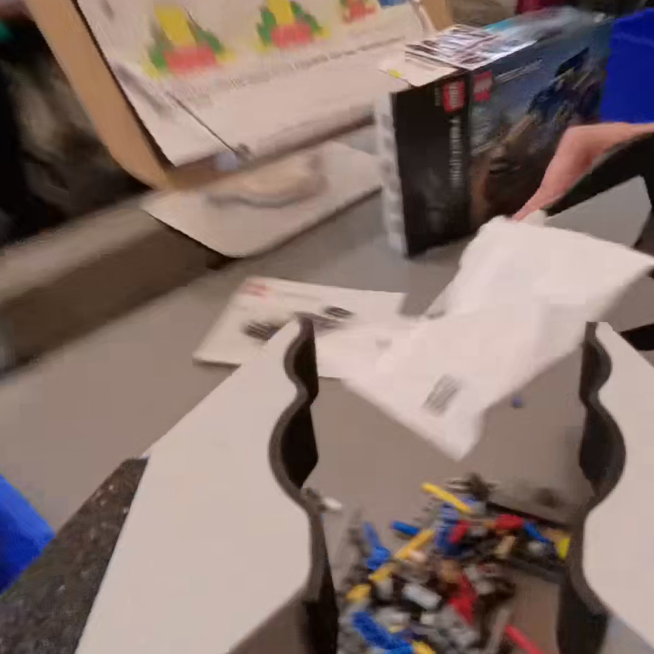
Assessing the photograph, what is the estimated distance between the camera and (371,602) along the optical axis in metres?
0.29

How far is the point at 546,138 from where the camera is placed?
54.2 cm

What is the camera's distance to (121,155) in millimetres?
463

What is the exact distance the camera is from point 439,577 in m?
0.29

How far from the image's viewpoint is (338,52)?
0.53m

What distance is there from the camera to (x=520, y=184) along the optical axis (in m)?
0.55

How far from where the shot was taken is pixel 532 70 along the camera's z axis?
494 millimetres

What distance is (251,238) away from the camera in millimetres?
591
